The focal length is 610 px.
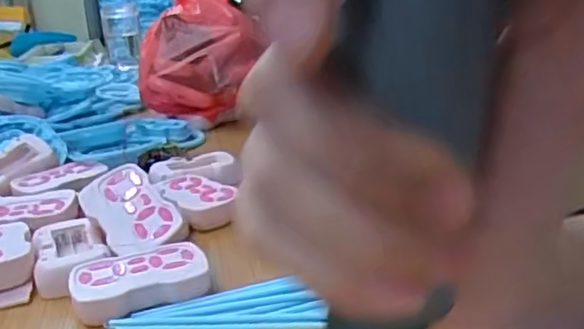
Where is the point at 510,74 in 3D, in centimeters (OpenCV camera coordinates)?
(4.3, -1.8, 12.3)

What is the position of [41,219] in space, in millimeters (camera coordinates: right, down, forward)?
(-204, 45, 488)

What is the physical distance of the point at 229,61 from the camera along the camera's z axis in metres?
0.809

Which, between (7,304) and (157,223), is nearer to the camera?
(7,304)

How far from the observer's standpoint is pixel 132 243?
17.02 inches

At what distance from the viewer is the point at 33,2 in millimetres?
1607

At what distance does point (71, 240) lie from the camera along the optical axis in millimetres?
467

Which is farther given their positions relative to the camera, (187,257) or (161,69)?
(161,69)

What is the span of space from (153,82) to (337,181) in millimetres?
705

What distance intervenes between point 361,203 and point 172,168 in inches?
19.55

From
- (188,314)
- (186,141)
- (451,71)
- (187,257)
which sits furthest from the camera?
(186,141)

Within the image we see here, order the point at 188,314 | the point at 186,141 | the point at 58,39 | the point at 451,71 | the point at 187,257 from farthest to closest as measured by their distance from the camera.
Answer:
1. the point at 58,39
2. the point at 186,141
3. the point at 187,257
4. the point at 188,314
5. the point at 451,71

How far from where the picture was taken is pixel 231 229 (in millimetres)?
508

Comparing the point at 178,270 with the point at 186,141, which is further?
the point at 186,141

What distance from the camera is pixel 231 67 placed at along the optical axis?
79.8cm

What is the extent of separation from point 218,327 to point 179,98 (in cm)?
48.8

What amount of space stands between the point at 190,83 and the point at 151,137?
114 mm

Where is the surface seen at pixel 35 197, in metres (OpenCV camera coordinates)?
(-0.227, 0.030, 0.530)

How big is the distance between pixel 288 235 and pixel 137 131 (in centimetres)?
62.8

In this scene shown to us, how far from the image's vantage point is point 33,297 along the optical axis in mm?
409

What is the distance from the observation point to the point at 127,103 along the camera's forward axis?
915mm

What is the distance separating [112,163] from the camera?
0.617 metres

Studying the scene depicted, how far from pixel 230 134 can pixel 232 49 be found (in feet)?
0.369
